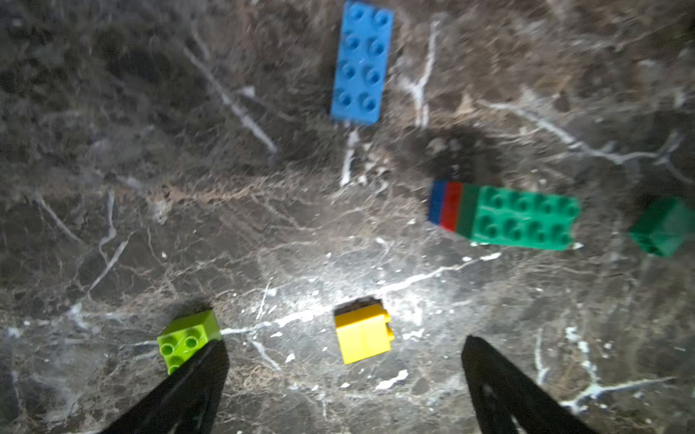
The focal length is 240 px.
1. Is the width of the yellow brick seen at <365, 335> above 6 centimetres?
No
2. Report the depth value at the yellow brick seen at <365, 335>. No need to be exact. Don't use digits.
Nineteen centimetres
3. Distance between the yellow brick seen at <365, 335> and the lime lego brick seen at <189, 332> please
No need to be exact. Don't use digits.
Thirteen centimetres
